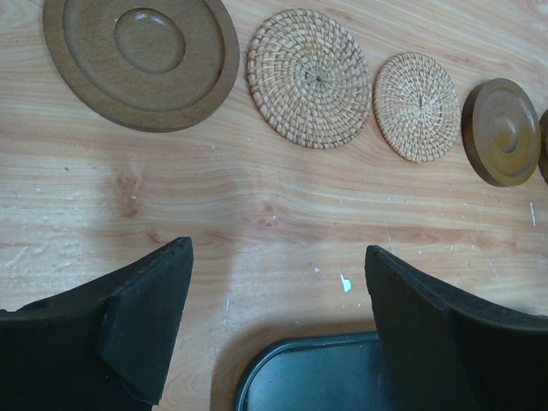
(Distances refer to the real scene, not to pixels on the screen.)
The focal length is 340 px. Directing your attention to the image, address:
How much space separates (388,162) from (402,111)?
0.150ft

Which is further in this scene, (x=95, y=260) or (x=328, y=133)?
(x=328, y=133)

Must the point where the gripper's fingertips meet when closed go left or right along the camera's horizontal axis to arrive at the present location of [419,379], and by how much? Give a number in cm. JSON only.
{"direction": "right", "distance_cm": 3.9}

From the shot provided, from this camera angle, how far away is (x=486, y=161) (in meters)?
0.317

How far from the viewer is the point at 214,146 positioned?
221 mm

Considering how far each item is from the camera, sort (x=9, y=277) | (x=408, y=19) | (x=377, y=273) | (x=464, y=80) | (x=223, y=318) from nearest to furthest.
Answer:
1. (x=377, y=273)
2. (x=9, y=277)
3. (x=223, y=318)
4. (x=408, y=19)
5. (x=464, y=80)

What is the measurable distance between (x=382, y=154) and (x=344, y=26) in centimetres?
10.9

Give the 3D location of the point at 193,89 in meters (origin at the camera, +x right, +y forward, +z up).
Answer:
(-0.054, 0.209, 0.075)

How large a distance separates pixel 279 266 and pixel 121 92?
148 mm

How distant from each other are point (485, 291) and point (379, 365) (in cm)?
14.1

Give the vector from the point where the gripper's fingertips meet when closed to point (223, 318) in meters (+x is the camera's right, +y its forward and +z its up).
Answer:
(-0.036, 0.067, -0.053)

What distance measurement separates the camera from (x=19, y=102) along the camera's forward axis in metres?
0.178

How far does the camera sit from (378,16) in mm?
286

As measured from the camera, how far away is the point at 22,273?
17.5 centimetres

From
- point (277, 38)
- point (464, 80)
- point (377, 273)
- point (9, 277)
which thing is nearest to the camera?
point (377, 273)

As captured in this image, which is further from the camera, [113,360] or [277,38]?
[277,38]

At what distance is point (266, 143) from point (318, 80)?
0.214 ft

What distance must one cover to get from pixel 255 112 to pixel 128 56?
0.085 meters

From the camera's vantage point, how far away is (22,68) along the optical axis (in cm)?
18.0

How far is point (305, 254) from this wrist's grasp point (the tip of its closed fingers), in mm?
97

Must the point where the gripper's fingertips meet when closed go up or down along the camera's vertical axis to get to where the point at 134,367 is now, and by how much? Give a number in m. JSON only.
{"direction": "down", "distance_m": 0.026}

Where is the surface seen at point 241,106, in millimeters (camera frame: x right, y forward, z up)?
(-26, 230, 70)

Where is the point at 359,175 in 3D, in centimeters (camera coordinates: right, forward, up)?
(6.4, 26.8, 2.7)

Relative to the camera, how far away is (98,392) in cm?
7.6

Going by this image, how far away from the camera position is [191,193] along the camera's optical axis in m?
0.213

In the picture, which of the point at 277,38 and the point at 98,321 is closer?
the point at 98,321

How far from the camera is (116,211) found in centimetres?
19.5
